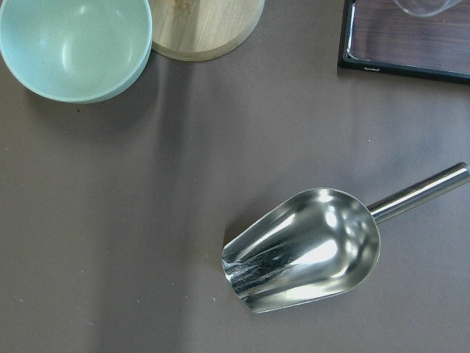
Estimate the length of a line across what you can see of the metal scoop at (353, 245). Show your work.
Physical span ≈ 8.2 cm
Endpoints: (338, 190), (362, 279)
Span in the image = sqrt((362 - 338)^2 + (279 - 190)^2) = 92 px
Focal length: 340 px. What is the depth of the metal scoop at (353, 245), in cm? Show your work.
Depth = focal length * physical span / span in the image = 340 * 8.2 / 92 = 30.3 cm
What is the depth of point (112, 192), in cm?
34.1
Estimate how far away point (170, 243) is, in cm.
33.9
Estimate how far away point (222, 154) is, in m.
0.346
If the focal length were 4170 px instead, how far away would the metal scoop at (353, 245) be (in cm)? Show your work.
Depth = focal length * physical span / span in the image = 4170 * 8.2 / 92 = 371.7 cm
